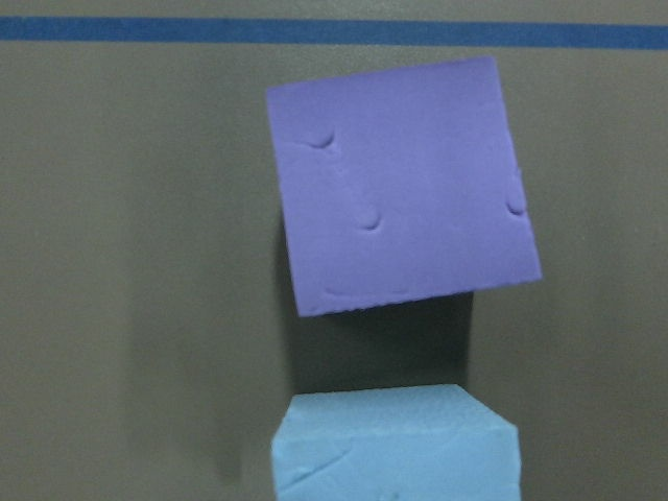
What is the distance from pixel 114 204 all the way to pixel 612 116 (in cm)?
19.4

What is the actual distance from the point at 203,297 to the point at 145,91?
8.4cm

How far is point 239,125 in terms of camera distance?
18.6 cm

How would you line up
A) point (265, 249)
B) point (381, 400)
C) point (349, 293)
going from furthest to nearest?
1. point (265, 249)
2. point (381, 400)
3. point (349, 293)

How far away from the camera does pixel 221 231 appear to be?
182 mm

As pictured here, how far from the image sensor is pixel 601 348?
176 millimetres

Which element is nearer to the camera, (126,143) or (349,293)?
(349,293)

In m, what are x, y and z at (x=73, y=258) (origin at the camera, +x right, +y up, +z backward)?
(-0.098, -0.004, -0.182)

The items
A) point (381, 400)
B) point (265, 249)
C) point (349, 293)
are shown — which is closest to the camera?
point (349, 293)

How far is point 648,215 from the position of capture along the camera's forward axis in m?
0.181

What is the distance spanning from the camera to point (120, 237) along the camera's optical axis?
18.2 centimetres

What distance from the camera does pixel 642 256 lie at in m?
0.179

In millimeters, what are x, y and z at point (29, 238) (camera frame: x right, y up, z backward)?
(-116, 4, -183)

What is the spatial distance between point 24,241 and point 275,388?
0.110 m

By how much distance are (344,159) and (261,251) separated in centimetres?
7.0

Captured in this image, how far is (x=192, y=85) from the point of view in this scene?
188mm

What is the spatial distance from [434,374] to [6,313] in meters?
0.161

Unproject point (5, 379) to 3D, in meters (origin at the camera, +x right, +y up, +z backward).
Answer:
(-0.121, -0.048, -0.177)

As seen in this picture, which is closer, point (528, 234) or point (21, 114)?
point (528, 234)

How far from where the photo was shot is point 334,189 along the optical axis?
0.122m

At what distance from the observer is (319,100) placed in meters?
0.125

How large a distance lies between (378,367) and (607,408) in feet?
0.276
